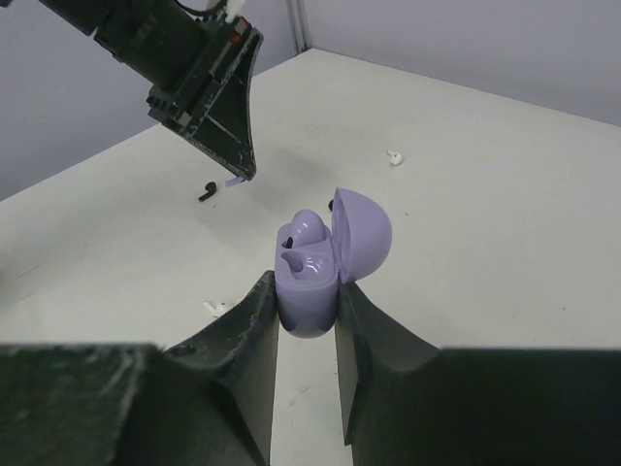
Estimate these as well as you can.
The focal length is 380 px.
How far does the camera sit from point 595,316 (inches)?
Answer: approximately 11.8 in
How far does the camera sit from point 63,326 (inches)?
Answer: approximately 14.9 in
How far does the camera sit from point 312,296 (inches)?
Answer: approximately 4.5 in
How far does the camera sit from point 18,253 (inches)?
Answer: approximately 18.5 in
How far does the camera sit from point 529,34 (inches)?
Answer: approximately 20.1 in
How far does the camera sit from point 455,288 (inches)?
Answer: approximately 13.3 in
